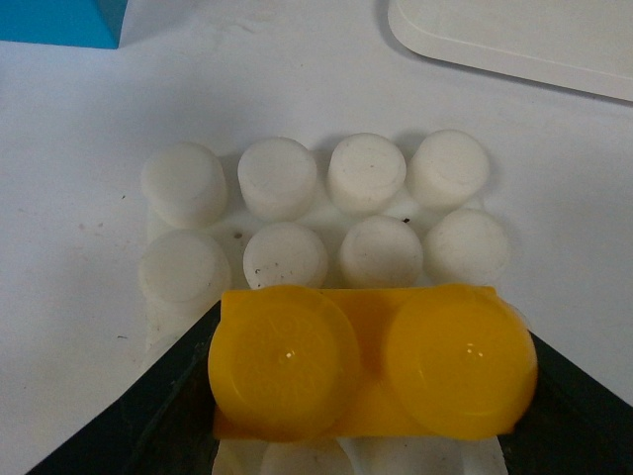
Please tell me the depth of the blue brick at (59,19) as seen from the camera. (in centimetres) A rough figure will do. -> 15 centimeters
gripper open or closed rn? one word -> Closed
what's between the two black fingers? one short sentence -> A yellow block with two round studs is between the black fingers.
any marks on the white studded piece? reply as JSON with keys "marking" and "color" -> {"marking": "small specks", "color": "dark"}
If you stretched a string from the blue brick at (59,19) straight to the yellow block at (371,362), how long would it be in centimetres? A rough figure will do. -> 17 centimeters
